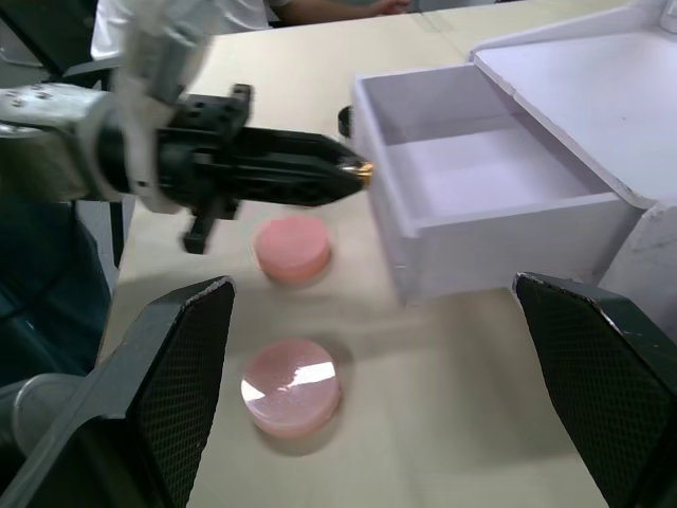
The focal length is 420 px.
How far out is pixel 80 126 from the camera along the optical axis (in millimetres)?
206

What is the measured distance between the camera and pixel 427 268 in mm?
168

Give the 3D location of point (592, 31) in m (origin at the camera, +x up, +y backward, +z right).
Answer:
(0.138, -0.261, 0.159)

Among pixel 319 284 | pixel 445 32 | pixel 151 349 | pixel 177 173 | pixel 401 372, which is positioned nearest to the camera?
pixel 151 349

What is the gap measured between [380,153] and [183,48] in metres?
0.10

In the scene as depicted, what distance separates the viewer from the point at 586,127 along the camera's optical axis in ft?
0.62

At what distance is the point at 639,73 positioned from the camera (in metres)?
0.22

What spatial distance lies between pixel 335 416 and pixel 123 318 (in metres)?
0.16

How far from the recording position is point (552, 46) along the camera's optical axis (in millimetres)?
255

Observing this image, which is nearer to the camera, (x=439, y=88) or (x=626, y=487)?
(x=626, y=487)

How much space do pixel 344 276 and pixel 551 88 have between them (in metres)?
0.17

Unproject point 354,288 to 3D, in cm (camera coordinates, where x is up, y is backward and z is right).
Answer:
(-2.6, -28.3, 0.9)

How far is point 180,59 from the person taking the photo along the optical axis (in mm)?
170

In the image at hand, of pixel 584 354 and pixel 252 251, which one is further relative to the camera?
pixel 252 251

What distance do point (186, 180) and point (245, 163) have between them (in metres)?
0.03

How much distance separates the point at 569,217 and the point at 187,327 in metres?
0.15

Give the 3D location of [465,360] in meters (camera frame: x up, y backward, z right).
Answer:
(-0.064, -0.243, 0.073)

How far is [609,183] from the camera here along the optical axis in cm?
16.4

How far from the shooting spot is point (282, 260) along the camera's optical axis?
0.951 ft

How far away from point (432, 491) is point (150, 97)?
0.726ft

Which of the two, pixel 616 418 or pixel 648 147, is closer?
pixel 616 418

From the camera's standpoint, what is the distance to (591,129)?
0.612 ft

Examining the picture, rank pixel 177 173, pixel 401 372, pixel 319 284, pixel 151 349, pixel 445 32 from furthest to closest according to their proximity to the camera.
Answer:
1. pixel 445 32
2. pixel 319 284
3. pixel 401 372
4. pixel 177 173
5. pixel 151 349
